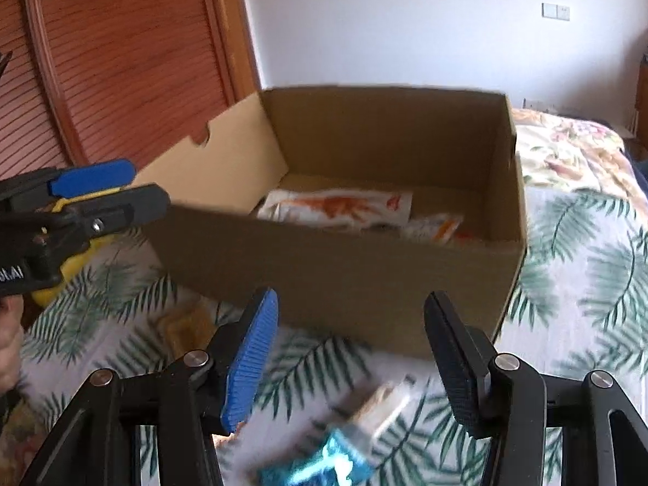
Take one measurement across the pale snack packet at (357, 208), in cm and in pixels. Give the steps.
Physical size ≈ 16.9 cm
Endpoints: (262, 205), (410, 211)
Size in pixels = √((410 − 262)² + (211 − 205)²) = 148 px
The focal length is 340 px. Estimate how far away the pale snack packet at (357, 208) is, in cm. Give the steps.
Depth = focal length × physical size ÷ size in pixels = 340 × 16.9 ÷ 148 = 38.8 cm
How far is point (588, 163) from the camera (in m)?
0.870
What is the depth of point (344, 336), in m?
0.244
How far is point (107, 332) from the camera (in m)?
0.264
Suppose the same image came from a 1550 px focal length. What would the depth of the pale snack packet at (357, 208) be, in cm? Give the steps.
Depth = focal length × physical size ÷ size in pixels = 1550 × 16.9 ÷ 148 = 177.0 cm
